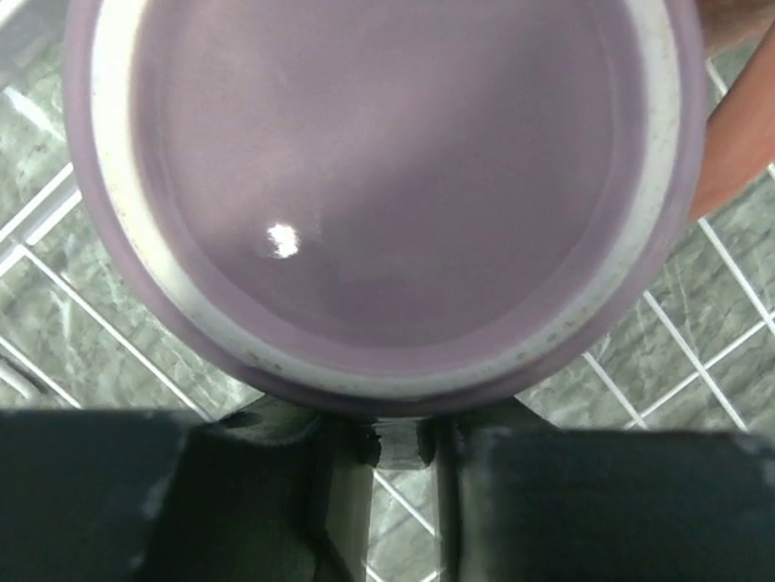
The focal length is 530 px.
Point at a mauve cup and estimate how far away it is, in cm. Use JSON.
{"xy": [386, 167], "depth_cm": 7.1}
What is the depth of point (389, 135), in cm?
7.0
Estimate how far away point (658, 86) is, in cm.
6.8
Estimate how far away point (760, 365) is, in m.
0.224
